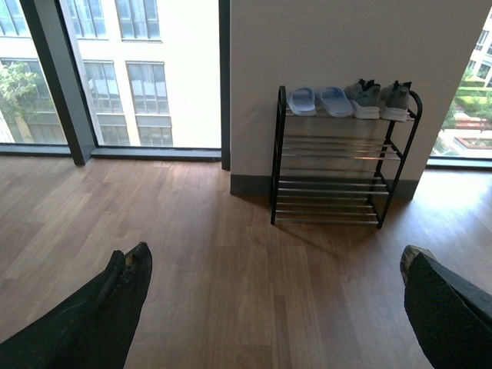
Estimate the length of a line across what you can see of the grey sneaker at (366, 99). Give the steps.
True size: about 9.6 cm
Edge pixels: (348, 99), (377, 99)
Size in pixels = 377 - 348 = 29 px
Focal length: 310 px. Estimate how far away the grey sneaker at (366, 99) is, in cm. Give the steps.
Distance from the camera = focal length * true size / size in pixels = 310 * 9.6 / 29 = 102.6 cm
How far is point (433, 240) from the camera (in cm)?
114.9
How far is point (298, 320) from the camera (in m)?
0.876
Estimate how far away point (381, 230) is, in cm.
119.5
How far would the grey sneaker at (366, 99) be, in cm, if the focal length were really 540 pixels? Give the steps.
Distance from the camera = focal length * true size / size in pixels = 540 * 9.6 / 29 = 178.8 cm
